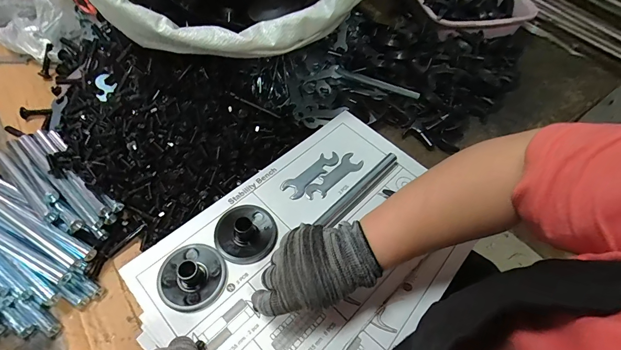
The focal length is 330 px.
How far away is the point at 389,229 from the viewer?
31.8 centimetres

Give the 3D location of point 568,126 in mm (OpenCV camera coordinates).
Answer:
(221, -42, 279)

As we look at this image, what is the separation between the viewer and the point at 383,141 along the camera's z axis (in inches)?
18.76

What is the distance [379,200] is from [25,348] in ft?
1.42

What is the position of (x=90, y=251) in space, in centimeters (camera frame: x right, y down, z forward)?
(-25.6, 8.9, 37.8)

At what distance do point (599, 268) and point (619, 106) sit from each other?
4.732 feet

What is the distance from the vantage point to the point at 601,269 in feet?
0.64

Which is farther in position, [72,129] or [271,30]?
[72,129]

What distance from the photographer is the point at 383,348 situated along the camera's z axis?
1.087 ft

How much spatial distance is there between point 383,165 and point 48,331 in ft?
1.43

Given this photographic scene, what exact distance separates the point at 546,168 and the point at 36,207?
54.0 centimetres

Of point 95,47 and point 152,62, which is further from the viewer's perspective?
point 95,47

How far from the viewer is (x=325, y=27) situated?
423mm

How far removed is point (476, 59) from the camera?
0.60 metres

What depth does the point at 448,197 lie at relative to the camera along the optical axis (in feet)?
1.00

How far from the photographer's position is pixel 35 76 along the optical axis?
58.1cm

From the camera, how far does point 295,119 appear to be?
1.772 feet

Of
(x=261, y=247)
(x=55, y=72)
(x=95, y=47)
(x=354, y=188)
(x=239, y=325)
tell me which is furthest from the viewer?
(x=55, y=72)

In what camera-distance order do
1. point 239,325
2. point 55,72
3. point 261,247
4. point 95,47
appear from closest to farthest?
point 239,325
point 261,247
point 95,47
point 55,72

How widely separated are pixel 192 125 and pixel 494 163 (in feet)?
1.18

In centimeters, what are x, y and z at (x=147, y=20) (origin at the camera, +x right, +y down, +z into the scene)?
(-18.1, -17.1, 36.1)

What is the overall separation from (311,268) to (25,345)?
1.080 ft

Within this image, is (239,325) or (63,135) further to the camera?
(63,135)
